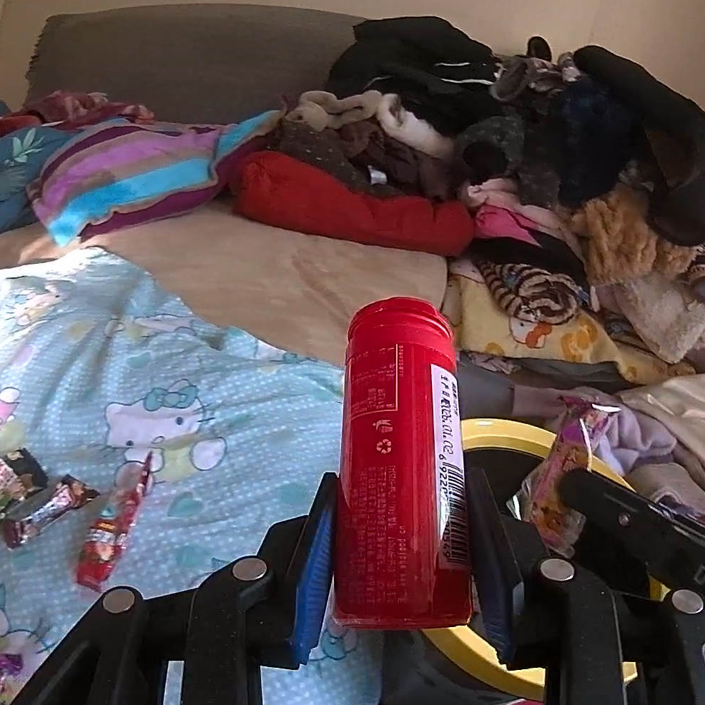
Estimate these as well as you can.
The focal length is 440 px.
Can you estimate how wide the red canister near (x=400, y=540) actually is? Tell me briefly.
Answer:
Maybe 3.1 centimeters.
